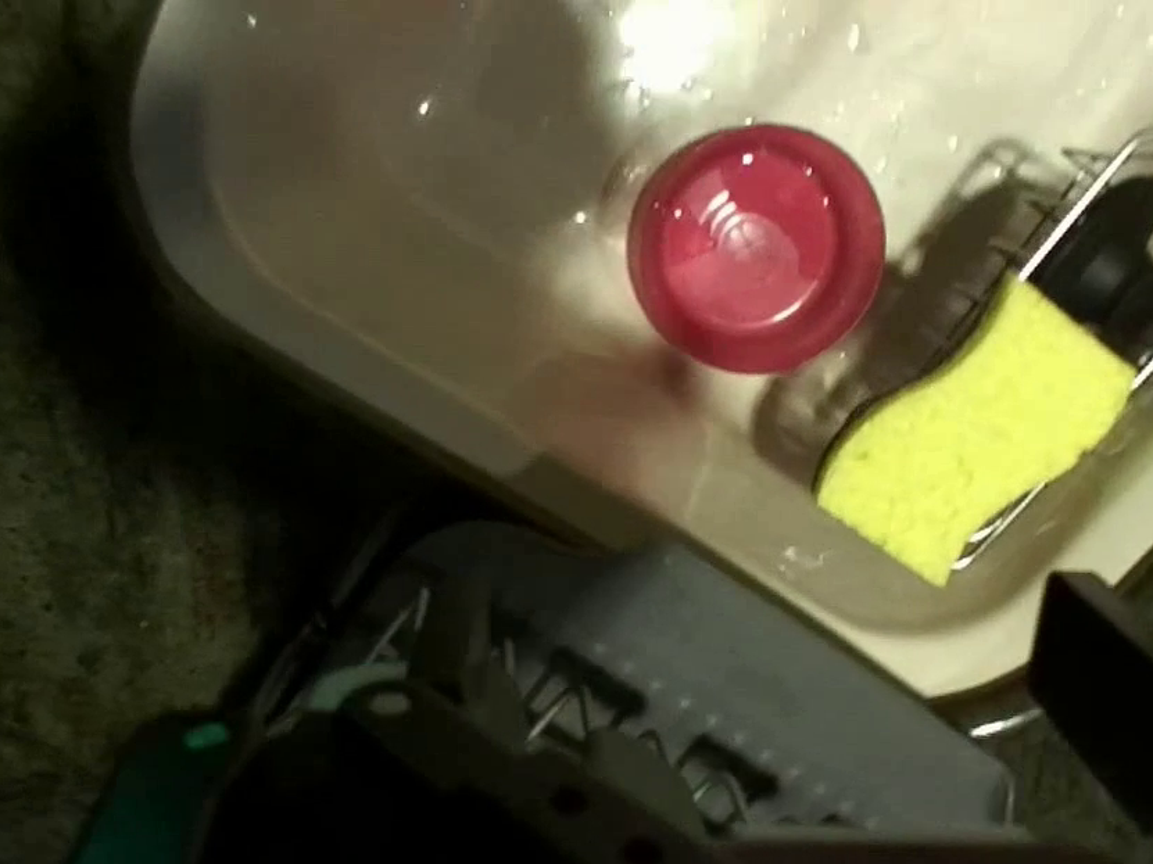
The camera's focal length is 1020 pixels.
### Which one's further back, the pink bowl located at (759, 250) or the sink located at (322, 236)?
pink bowl

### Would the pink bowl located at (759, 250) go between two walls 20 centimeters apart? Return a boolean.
true

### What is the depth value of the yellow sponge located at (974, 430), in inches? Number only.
16.1

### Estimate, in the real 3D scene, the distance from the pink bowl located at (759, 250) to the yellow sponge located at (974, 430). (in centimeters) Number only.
17.8

